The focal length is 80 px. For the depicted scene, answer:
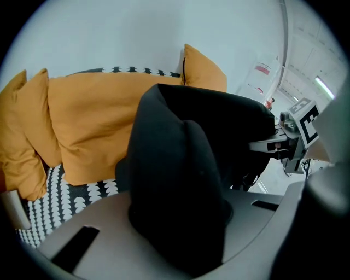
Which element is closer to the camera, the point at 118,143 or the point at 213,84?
the point at 118,143

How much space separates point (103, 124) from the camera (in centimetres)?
18.1

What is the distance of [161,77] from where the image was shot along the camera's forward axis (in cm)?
26.5

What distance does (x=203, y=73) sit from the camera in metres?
0.303

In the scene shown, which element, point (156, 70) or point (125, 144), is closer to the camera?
point (125, 144)

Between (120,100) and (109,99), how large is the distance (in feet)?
0.106

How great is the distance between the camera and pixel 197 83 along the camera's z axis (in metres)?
0.317

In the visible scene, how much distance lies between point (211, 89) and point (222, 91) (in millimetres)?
141

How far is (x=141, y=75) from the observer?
0.222m

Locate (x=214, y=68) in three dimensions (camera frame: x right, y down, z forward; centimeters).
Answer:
(20.9, -37.9, 33.5)

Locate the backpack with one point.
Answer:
[175,180]

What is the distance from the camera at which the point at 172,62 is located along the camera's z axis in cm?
33.2

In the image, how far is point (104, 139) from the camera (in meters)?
0.194

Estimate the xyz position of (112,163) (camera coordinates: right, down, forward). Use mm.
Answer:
(-186, 70, 204)

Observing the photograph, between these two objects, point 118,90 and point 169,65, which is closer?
point 118,90

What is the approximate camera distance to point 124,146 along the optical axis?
225 mm

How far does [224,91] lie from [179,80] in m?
0.300

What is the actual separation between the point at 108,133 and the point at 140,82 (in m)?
0.184
